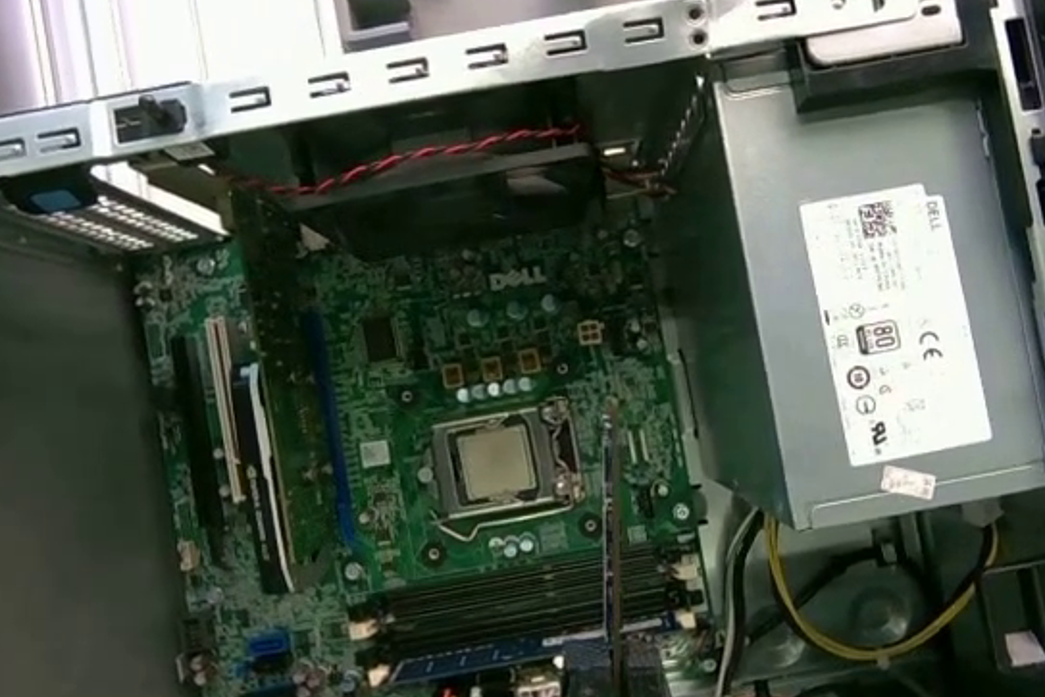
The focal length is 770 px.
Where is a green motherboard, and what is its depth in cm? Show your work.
Location: (435, 393)
Endpoints: (170, 488), (679, 424)
Span in the image = sqrt((679 - 170)^2 + (488 - 424)^2) = 513 px
Physical span: about 24.3 cm
Distance from the camera = focal length * physical span / span in the image = 770 * 24.3 / 513 = 36.5 cm
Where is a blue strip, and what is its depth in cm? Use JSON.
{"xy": [314, 326], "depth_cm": 35.8}
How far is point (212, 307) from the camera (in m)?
0.364
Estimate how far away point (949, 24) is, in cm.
21.3
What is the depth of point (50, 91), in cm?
38.2
